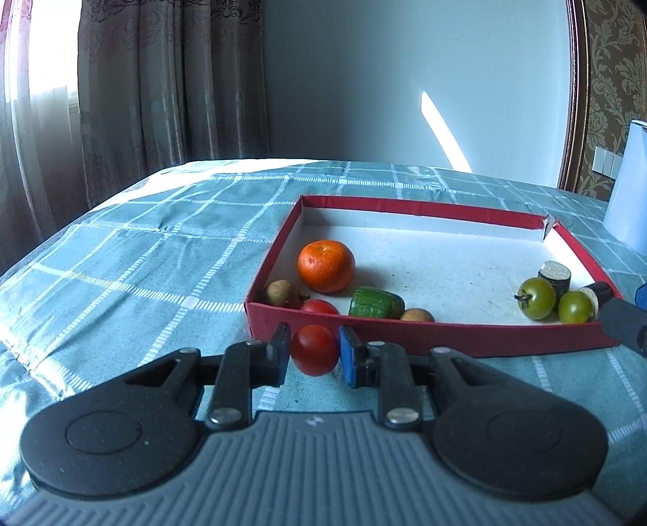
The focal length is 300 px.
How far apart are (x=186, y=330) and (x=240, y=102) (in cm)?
113.5

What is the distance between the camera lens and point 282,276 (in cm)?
24.4

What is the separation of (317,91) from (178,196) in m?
0.899

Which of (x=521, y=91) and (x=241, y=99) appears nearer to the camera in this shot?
(x=521, y=91)

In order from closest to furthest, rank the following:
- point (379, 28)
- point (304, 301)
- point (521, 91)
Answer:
point (304, 301)
point (521, 91)
point (379, 28)

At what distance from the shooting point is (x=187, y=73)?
0.803 metres

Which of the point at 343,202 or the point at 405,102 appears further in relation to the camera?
the point at 405,102

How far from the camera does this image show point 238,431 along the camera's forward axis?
0.055 meters

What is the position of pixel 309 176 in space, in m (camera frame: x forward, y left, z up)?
(0.485, 0.010, 0.131)

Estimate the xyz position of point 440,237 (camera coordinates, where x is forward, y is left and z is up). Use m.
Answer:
(0.309, -0.136, 0.020)

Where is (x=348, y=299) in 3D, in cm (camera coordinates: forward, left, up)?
(22.6, -2.5, -3.3)

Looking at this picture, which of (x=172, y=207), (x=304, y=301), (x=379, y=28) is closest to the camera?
(x=304, y=301)

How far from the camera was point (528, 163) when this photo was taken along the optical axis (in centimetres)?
85.3

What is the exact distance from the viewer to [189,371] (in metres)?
0.079

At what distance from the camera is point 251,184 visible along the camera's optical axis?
46.8 centimetres

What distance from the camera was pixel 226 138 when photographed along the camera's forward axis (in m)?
1.114

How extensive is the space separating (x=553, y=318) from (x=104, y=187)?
3.292 feet

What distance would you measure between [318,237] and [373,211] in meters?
0.068

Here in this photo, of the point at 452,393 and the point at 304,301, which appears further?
the point at 304,301

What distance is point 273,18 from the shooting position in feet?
3.242

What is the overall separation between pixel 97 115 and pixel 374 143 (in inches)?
38.59

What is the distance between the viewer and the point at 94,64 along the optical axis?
53.9 cm

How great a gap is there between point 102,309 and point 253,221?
195 mm
